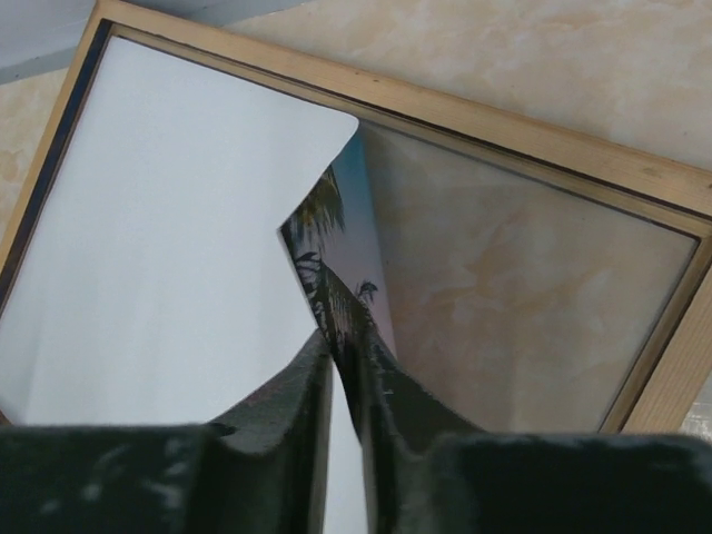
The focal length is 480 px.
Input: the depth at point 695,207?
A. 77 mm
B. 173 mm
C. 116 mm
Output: B
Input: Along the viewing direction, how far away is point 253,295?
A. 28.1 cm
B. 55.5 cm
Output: A
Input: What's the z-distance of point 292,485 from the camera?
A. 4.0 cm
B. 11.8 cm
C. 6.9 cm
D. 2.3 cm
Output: C
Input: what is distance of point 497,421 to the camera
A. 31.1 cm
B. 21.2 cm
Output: B
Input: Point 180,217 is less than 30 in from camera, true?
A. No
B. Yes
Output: B
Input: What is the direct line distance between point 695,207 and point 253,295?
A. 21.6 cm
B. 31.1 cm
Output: A
